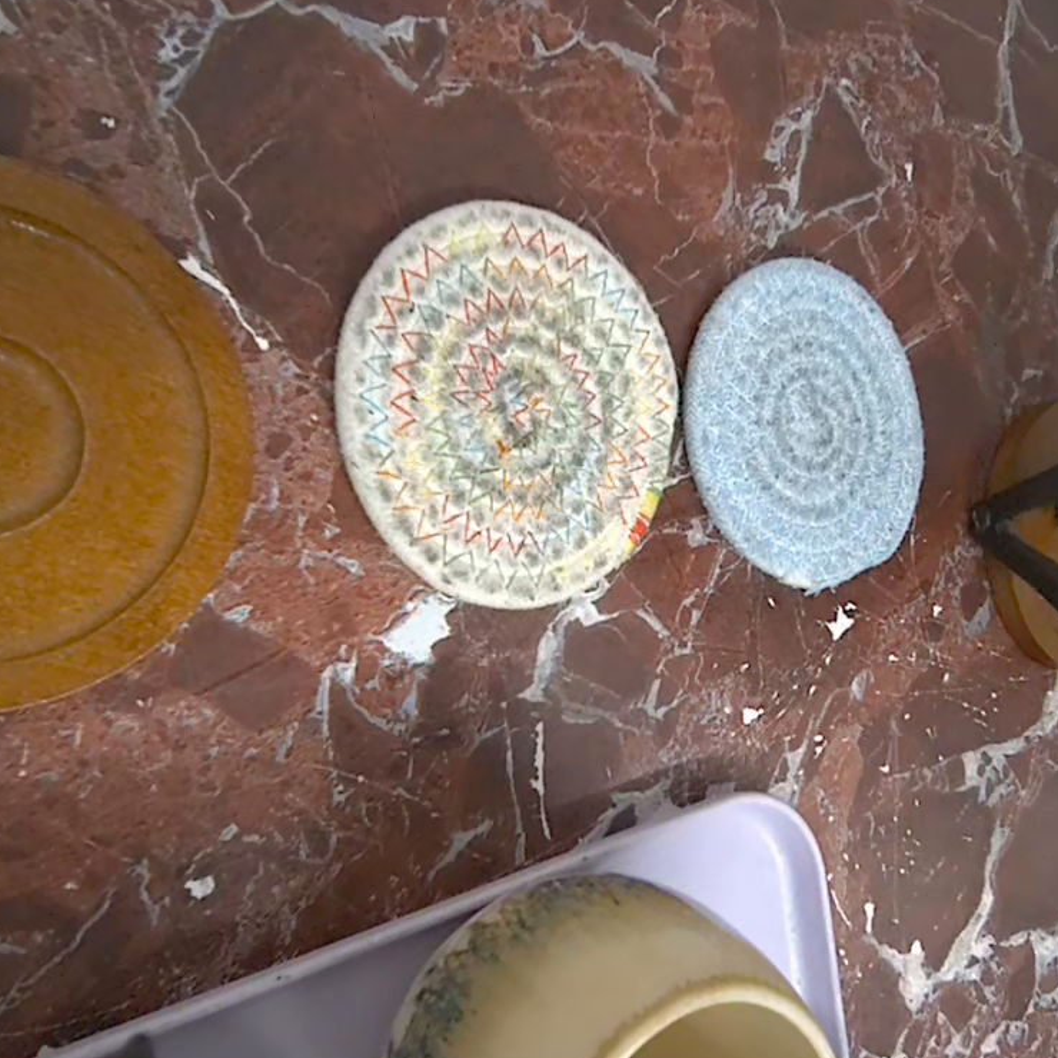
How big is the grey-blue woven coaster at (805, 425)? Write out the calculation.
Physical size: about 10.5 cm
Opposite edges: (751, 269), (854, 577)
Size in pixels = sqrt((854 - 751)^2 + (577 - 269)^2) = 325 px
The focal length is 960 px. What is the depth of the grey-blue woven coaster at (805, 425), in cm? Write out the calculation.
Distance = focal length * physical size / size in pixels = 960 * 10.5 / 325 = 31.0 cm
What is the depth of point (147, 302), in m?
0.216
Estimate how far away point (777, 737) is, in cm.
32.8
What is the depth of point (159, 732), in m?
0.225
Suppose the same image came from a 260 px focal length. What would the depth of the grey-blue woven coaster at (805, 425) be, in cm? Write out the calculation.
Distance = focal length * physical size / size in pixels = 260 * 10.5 / 325 = 8.4 cm
